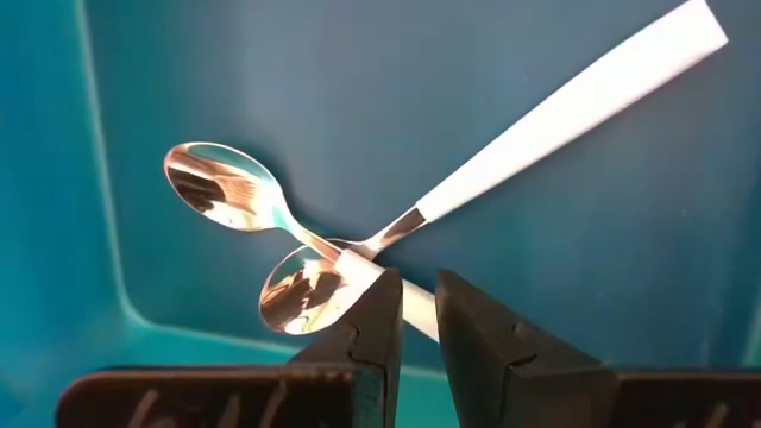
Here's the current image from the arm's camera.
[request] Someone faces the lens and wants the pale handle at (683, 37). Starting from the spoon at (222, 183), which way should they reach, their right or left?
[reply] Left.
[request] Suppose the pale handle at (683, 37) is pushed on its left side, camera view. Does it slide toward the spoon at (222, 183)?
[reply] No.
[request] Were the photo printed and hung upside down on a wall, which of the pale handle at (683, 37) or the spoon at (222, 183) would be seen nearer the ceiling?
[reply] The spoon.
